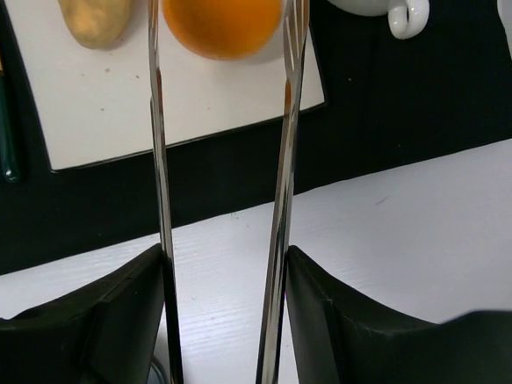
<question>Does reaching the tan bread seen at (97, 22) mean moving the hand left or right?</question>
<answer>left</answer>
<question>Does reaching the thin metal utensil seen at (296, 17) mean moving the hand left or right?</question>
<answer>right</answer>
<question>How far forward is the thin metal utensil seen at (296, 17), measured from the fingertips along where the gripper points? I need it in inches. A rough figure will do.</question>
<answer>about 7 in</answer>
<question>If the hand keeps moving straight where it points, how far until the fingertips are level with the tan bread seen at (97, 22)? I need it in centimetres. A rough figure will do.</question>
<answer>about 16 cm</answer>
